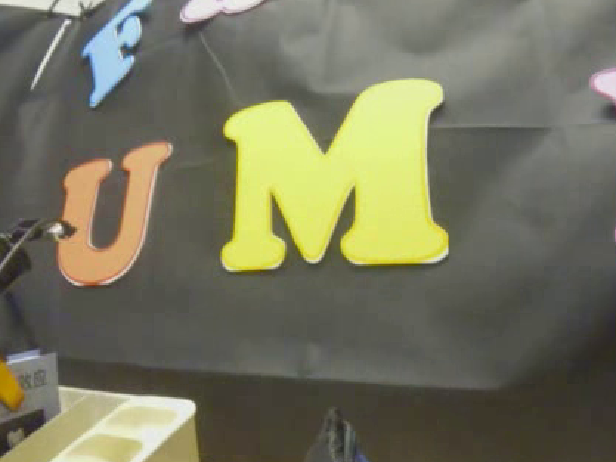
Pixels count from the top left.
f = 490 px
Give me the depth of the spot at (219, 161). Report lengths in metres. 0.825 m or so.
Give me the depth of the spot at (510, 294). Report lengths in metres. 0.545 m or so.
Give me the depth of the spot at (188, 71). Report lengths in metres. 0.922 m or so.
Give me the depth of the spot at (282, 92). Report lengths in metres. 0.794 m or so.
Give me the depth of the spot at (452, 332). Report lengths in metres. 0.573 m or so.
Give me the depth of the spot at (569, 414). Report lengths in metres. 0.497 m or so.
